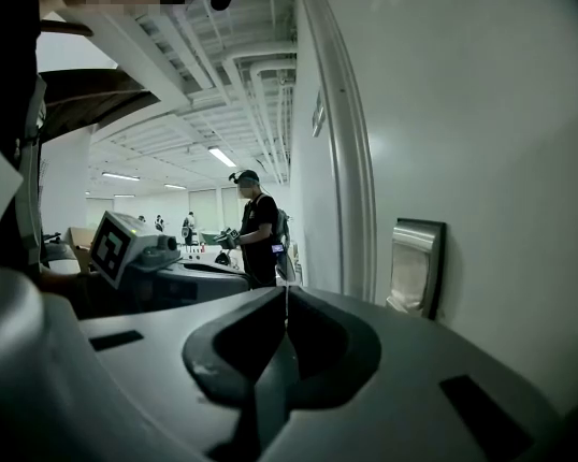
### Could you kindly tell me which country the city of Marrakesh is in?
Marrakesh is in Morocco.

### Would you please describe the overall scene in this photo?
The view looks out over dark gripper jaws into a bright indoor space with pipes and strip lights on the ceiling. A person in dark clothing and a cap stands near the middle holding something, with other people farther back. A plain pale wall fills much of the right side.

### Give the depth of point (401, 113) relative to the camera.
5.2 inches

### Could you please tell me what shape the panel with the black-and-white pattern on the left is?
The patterned panel looks roughly square, seen at a tilt.

